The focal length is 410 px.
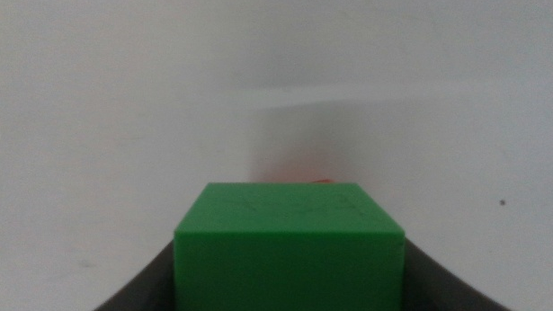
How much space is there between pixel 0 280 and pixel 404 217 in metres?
0.232

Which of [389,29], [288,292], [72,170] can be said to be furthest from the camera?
[389,29]

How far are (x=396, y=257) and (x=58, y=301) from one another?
20.4 cm

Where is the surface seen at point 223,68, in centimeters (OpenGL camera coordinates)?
(-3.0, 5.0, -23.4)

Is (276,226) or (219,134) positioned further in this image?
(219,134)

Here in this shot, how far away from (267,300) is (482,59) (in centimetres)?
22.3

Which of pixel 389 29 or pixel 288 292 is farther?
pixel 389 29

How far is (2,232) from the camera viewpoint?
8.69 inches

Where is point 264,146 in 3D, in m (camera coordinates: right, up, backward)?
(-0.007, 0.006, -0.237)

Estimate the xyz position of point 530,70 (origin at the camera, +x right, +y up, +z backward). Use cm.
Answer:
(15.7, 5.3, -25.5)

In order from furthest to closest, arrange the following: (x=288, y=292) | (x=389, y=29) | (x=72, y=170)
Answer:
(x=389, y=29)
(x=72, y=170)
(x=288, y=292)

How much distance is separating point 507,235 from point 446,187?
0.049 metres

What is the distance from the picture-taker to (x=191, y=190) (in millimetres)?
231

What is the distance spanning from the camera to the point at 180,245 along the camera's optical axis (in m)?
0.105

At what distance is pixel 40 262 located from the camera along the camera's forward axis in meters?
0.224

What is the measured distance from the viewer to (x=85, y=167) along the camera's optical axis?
225 mm

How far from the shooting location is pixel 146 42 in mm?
227

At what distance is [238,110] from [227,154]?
0.086ft

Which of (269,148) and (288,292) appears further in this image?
(269,148)

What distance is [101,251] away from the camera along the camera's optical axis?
0.227 metres

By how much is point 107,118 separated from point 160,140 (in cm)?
3.1

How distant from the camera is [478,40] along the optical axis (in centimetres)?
25.1

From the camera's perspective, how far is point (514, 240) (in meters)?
0.254
